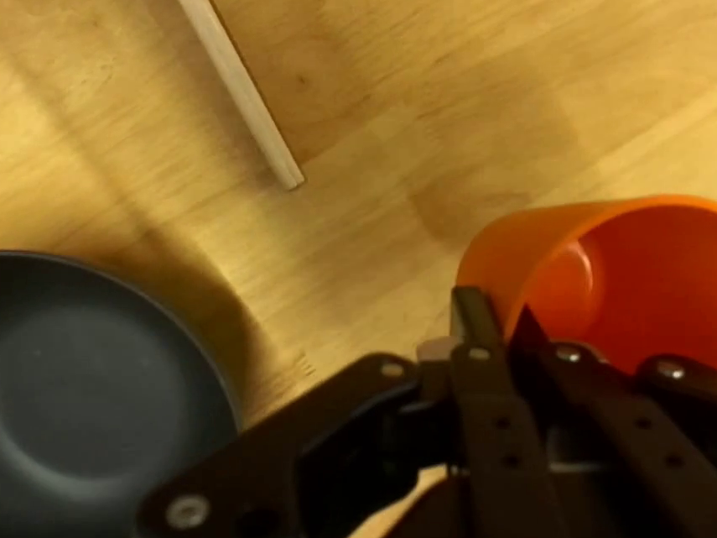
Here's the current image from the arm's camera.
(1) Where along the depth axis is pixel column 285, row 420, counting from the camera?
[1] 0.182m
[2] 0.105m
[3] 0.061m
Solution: [2] 0.105m
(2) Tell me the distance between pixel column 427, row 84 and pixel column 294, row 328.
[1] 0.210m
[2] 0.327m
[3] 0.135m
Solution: [3] 0.135m
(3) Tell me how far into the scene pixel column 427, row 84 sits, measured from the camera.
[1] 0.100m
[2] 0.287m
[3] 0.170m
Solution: [2] 0.287m
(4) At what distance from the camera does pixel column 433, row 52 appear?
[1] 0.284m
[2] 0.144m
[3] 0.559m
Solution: [1] 0.284m
